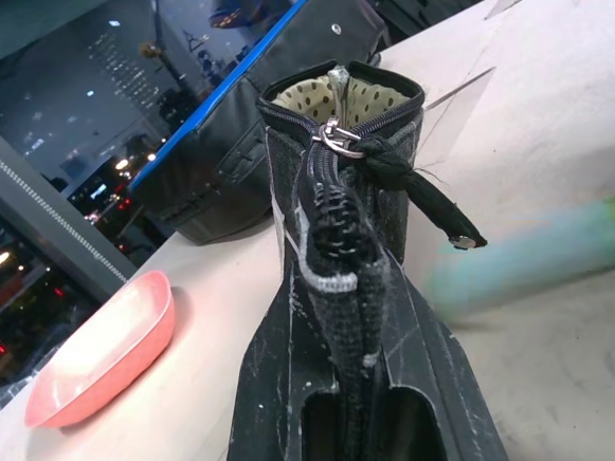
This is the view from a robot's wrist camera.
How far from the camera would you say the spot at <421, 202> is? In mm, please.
96
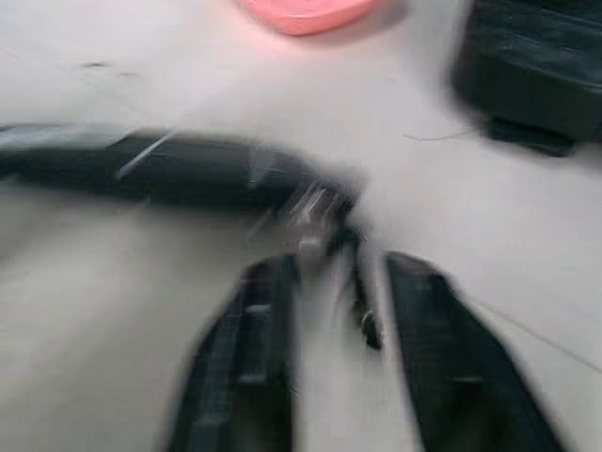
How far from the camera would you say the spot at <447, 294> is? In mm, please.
79
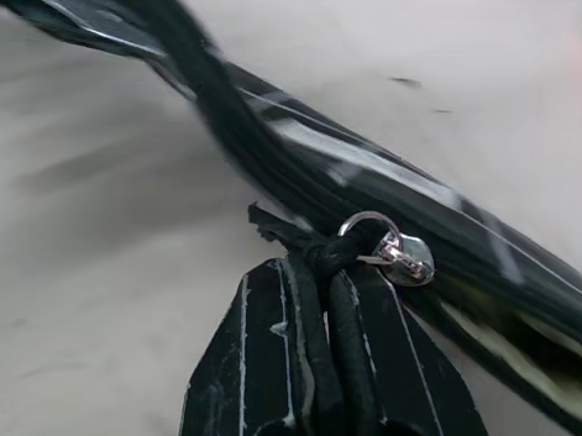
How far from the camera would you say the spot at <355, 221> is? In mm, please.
97
